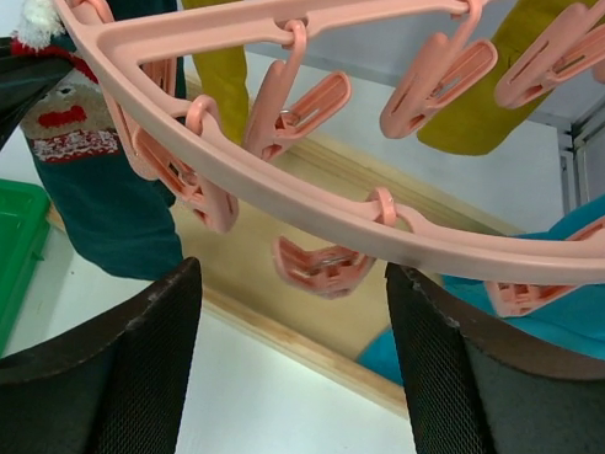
For this image, determine the depth of the point at x=397, y=70. A rough figure will do.
Answer: Approximately 27 inches.
quick check: the point at x=509, y=209 or the point at x=553, y=272 closer to cam?
Answer: The point at x=553, y=272.
How far back is the point at x=418, y=150 relative to the point at x=448, y=309, as seen by the camera? A rough figure will do.
Answer: Approximately 21 inches.
